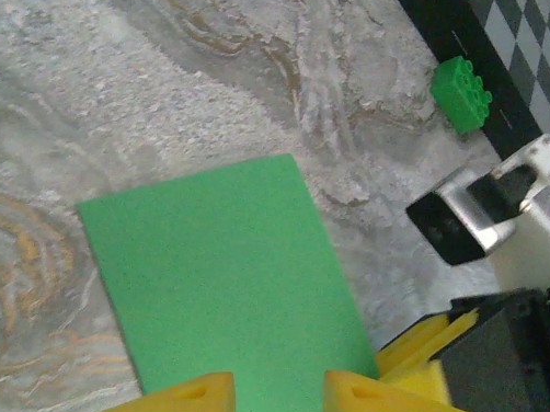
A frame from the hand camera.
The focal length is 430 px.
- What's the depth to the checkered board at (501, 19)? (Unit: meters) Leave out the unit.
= 0.326
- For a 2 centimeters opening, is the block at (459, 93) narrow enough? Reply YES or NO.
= NO
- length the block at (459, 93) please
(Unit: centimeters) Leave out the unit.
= 5.6
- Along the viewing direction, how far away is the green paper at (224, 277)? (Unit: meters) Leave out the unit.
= 0.191
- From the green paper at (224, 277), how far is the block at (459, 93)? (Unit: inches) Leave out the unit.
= 9.4
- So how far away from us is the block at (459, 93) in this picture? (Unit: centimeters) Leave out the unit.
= 31.6
